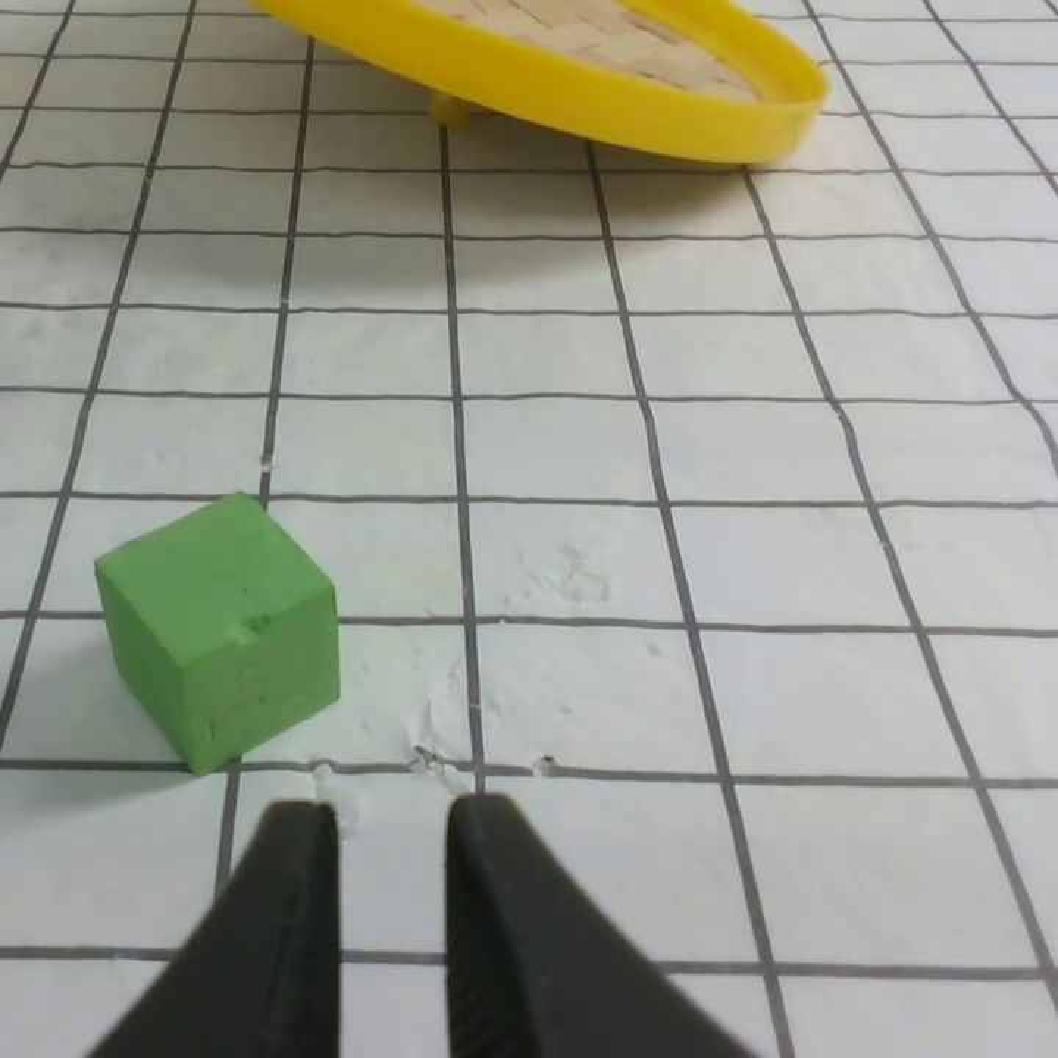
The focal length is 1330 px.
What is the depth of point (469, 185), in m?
0.424
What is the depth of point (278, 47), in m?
0.499
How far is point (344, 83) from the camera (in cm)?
47.8
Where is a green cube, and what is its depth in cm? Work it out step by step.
Pixel: (218, 592)
Edge pixels: (167, 526), (283, 731)
Span in pixels = sqrt((283 - 167)^2 + (731 - 526)^2) = 236 px
Physical span ≈ 4.6 cm
Depth = focal length * physical span / span in pixels = 1330 * 4.6 / 236 = 25.9 cm
